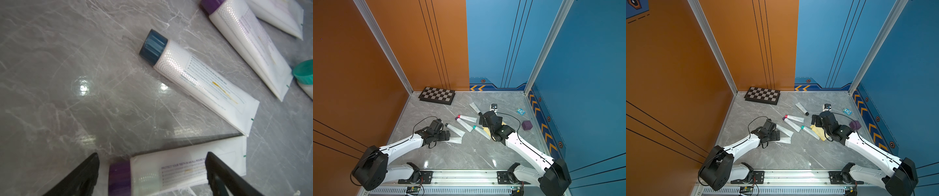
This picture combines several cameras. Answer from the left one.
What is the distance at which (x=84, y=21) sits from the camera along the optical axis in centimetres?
11.4

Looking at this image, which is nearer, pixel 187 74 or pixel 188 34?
pixel 187 74

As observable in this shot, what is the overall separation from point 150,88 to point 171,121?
0.141 feet

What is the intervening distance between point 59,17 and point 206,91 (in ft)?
0.54

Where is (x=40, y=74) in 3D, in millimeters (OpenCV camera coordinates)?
(-109, -20, 106)

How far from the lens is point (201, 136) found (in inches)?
5.35

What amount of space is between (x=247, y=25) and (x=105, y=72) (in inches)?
6.44

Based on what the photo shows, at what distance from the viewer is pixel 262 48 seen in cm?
13.2

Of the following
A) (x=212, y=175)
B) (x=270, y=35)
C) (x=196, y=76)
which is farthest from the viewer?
(x=270, y=35)

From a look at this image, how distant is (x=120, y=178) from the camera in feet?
0.33

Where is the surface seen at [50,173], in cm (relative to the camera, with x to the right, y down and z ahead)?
(-10.0, 7.0, 10.6)

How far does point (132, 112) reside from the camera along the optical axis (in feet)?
0.40

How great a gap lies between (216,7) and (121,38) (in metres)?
0.11

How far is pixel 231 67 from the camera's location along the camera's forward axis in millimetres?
146

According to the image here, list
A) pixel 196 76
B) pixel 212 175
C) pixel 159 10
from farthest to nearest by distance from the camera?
pixel 159 10
pixel 196 76
pixel 212 175

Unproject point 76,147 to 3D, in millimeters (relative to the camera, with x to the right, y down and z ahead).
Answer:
(-78, 48, 110)

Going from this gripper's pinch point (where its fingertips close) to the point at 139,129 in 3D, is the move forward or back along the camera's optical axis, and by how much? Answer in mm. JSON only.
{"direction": "forward", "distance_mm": 27}

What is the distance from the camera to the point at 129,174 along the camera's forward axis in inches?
4.06

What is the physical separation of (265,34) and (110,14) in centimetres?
18.3

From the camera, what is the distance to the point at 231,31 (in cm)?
12.8

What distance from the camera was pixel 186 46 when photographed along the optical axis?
0.439ft

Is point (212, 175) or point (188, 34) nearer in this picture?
point (212, 175)

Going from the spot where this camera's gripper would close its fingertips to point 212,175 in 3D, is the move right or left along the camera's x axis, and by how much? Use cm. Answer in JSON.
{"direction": "right", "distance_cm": 4.7}

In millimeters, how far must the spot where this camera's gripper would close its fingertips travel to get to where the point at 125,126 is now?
44

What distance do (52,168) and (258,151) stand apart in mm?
248

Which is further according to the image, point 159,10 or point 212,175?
point 159,10

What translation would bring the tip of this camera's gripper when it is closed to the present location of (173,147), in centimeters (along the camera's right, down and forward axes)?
(2.3, 0.6, 3.4)
